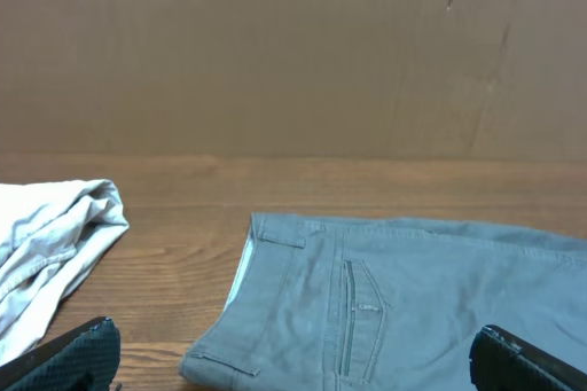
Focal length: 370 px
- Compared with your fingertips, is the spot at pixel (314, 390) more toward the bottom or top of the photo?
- The spot at pixel (314, 390) is nearer the bottom of the photo than the fingertips.
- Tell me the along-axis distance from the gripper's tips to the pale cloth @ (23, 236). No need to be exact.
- 0.20 m from the fingertips.
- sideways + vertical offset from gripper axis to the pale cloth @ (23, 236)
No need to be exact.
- The sideways and vertical offset from the gripper's axis to the pale cloth @ (23, 236) is 0.23 m to the left and 0.09 m down.
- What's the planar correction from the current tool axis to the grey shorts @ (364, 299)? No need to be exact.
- You'd move 0.06 m to the right and 0.15 m down.
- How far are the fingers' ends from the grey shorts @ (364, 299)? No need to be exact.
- The grey shorts are 0.26 m away.
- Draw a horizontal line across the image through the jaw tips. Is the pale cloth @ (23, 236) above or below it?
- In the image, the pale cloth @ (23, 236) is above the jaw tips.
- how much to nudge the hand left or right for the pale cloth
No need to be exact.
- 0.23 m to the left.
